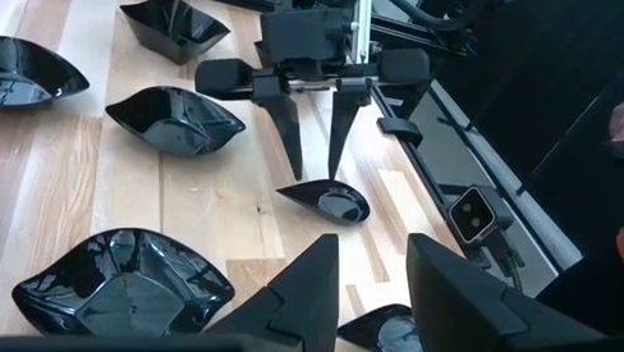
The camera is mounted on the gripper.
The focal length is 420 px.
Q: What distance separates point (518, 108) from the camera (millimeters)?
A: ~2202 millimeters
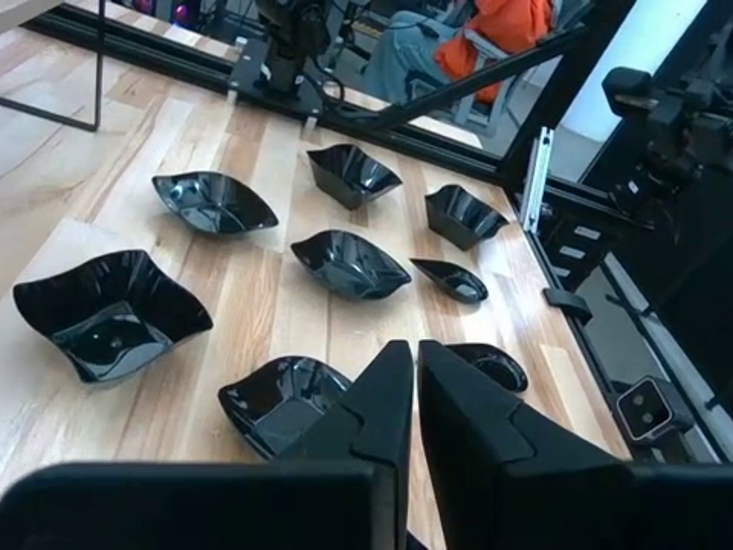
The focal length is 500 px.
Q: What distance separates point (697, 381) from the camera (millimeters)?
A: ~2070 millimeters
